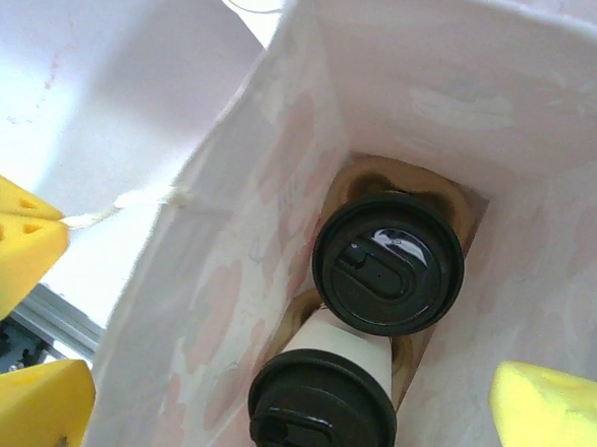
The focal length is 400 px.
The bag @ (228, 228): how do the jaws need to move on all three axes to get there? Left by 2.4cm / up by 0.7cm / forward by 6.8cm
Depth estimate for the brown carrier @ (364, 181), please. 30.5cm
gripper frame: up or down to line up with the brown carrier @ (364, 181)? Down
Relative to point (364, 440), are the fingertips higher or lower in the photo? Higher
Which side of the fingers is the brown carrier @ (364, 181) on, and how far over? Right by 5.6cm
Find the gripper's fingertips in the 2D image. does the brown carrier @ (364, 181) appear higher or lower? Higher
